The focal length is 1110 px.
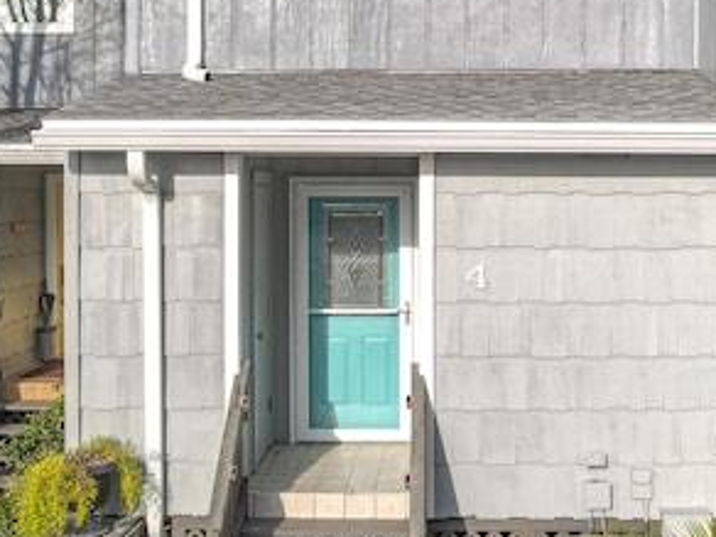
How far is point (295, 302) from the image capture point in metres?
8.20

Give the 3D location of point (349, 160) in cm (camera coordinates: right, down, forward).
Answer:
(-6, -79, 804)

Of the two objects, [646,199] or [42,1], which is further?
[42,1]

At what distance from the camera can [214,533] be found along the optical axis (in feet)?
19.9

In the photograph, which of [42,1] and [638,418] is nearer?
[638,418]

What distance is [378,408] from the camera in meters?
8.22

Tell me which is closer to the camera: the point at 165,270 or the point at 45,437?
the point at 165,270

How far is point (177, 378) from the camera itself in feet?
22.7

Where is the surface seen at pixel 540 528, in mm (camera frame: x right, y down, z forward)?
(1123, 1587, 6850)

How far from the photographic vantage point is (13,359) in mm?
10340

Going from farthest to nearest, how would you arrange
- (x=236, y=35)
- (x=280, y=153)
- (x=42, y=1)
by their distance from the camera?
(x=42, y=1), (x=236, y=35), (x=280, y=153)

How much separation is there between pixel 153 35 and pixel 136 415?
8.90 feet

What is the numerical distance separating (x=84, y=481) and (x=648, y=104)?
4002 millimetres

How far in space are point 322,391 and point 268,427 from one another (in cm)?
53

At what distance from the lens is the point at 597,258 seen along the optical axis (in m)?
6.75

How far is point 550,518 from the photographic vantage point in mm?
6839

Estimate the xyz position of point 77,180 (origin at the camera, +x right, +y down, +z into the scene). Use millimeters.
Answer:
(-1726, -550, 6905)

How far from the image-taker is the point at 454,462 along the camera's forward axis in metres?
6.87

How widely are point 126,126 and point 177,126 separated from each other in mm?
306

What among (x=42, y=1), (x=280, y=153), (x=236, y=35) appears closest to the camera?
(x=280, y=153)

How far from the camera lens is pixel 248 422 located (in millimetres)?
7158

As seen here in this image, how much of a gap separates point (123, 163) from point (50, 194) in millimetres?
4447

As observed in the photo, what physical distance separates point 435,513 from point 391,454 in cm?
104
